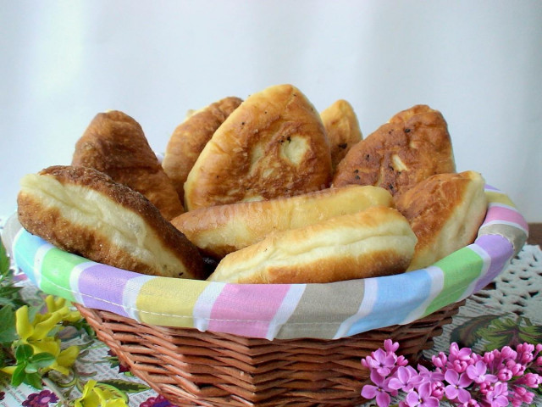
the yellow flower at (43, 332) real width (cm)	4.0
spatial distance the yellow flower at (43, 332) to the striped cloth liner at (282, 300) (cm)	17.6
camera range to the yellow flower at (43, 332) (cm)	45.9
